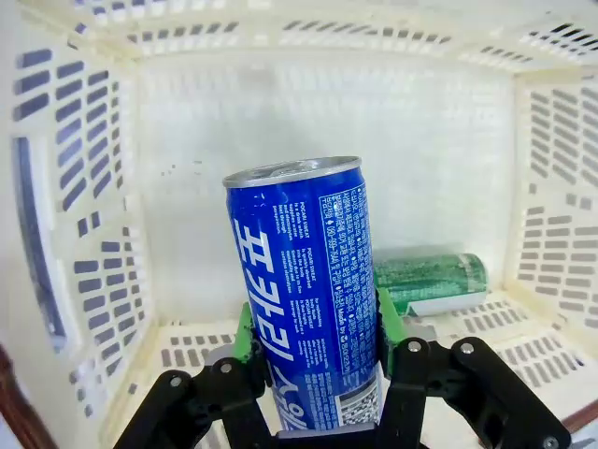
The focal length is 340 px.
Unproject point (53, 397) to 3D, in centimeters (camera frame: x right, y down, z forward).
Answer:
(-11.3, 7.7, 11.2)

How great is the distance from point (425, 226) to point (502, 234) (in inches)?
3.83

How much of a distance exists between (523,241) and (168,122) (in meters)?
0.356

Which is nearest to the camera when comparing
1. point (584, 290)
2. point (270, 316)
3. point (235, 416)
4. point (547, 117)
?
point (235, 416)

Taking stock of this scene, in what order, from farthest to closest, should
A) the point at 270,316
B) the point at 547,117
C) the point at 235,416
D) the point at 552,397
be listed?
the point at 547,117 > the point at 552,397 > the point at 270,316 > the point at 235,416

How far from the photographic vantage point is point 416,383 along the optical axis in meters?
0.089

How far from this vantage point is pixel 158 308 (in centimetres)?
29.0

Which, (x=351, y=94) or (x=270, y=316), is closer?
(x=270, y=316)

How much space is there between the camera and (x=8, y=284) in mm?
97

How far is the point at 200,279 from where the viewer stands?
0.292 meters

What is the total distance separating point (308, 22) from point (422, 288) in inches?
8.58

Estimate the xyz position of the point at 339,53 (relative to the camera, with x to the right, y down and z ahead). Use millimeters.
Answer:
(33, -147, 256)

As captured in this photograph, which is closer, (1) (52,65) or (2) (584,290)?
(1) (52,65)

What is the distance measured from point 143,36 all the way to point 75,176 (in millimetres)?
105

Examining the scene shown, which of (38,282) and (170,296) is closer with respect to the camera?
(38,282)

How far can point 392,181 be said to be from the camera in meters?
0.288

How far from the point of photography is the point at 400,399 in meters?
0.085

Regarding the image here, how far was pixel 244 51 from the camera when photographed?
24.7cm

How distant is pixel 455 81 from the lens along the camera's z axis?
0.271 metres

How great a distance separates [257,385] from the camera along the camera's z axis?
0.357 ft

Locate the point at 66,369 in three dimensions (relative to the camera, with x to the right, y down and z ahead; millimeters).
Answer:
(-117, 70, 132)

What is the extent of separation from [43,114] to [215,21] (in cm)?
11.5

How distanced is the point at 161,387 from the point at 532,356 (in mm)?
265
